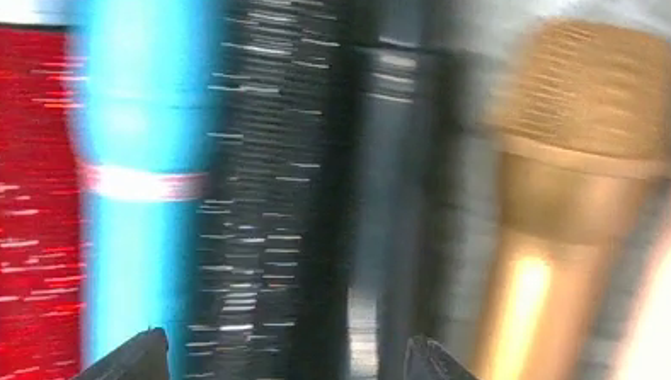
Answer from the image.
### Is the surface at <389, 48> less than 31 cm away from where the picture was taken? Return JSON.
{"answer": true}

### quick check: the surface at <160, 87> or the surface at <22, 322> closer to cam? Return JSON.
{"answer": "surface at <160, 87>"}

### Is the surface at <281, 14> more remote from the camera than the surface at <108, 287>? Return JSON.
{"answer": false}

### depth of the surface at <7, 9>
Give it in cm. Return JSON.
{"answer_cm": 22.4}

